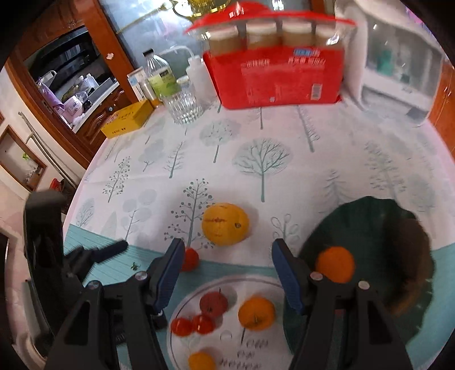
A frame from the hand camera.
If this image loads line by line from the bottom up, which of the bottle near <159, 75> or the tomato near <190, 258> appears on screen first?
the tomato
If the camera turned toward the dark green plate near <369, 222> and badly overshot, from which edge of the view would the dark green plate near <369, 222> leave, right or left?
left
